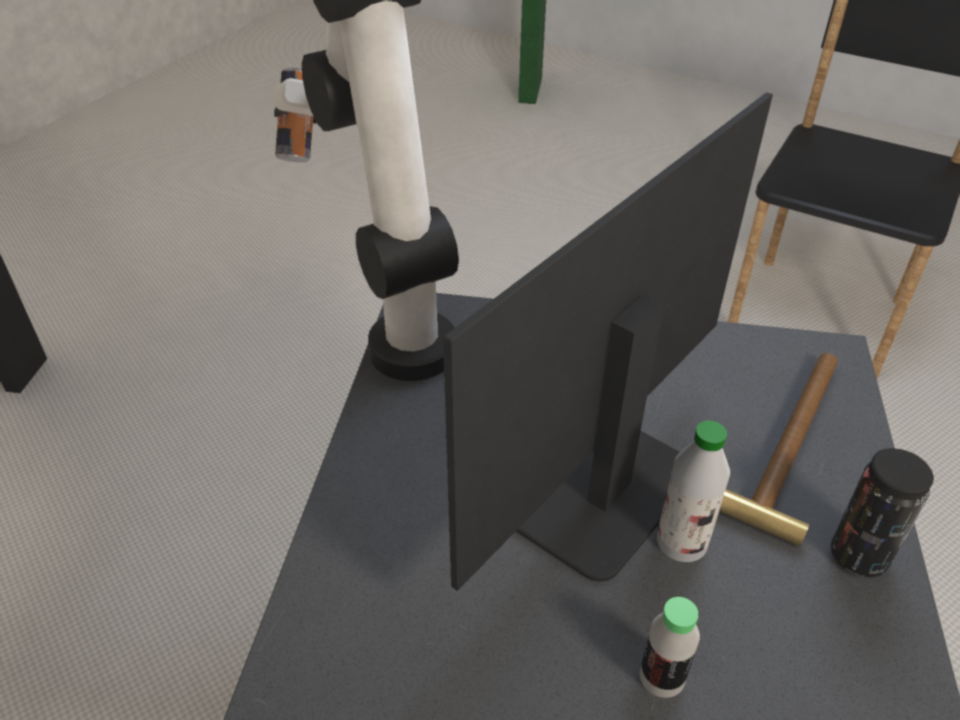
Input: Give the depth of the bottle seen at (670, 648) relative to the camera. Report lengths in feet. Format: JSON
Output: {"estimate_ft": 2.6}
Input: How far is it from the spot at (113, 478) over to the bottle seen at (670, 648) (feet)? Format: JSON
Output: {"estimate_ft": 5.3}
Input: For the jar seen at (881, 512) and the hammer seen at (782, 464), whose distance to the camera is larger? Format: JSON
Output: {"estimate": "hammer"}
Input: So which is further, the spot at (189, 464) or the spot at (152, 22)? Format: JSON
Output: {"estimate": "spot at (152, 22)"}
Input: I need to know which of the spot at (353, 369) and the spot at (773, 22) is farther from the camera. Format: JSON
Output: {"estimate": "spot at (773, 22)"}
